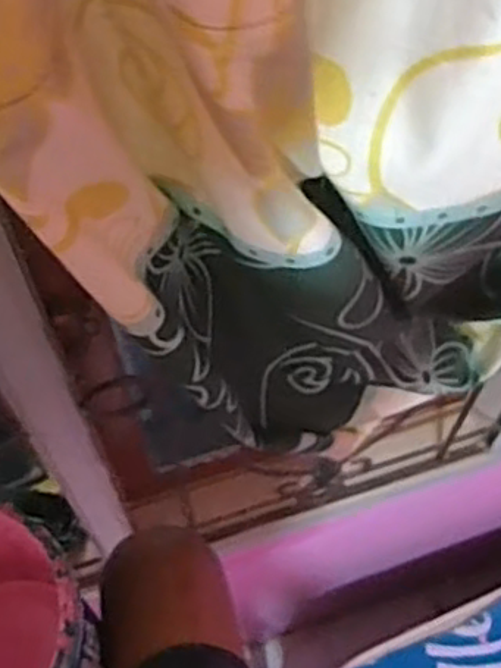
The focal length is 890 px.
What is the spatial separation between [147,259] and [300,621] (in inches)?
80.29

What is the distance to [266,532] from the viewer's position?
1488 mm

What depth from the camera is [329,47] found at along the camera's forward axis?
389 mm

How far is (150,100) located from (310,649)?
2.19 m

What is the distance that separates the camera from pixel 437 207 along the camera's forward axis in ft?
1.48

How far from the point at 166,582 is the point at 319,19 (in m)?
0.41

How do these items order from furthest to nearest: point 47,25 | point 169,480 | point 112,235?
point 169,480
point 112,235
point 47,25

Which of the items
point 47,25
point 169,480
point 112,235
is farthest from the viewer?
point 169,480

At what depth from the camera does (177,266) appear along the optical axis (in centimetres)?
50.5

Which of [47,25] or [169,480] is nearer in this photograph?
[47,25]

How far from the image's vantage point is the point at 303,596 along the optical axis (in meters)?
2.25

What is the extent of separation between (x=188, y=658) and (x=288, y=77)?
419mm

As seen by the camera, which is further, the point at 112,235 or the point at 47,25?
the point at 112,235

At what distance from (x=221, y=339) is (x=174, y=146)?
0.895 ft

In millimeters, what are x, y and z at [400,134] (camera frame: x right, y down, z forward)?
(67, -90, 406)

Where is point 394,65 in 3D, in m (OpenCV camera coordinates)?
(0.061, -0.114, 0.384)

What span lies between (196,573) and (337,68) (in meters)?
0.38

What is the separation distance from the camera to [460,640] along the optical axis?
1.69m

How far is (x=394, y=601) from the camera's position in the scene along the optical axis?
233.1cm

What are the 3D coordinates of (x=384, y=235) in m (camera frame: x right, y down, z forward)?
(0.071, -0.053, 0.482)

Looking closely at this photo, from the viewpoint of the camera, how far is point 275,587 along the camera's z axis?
218.7 centimetres

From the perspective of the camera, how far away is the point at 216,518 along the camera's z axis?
135.7 cm
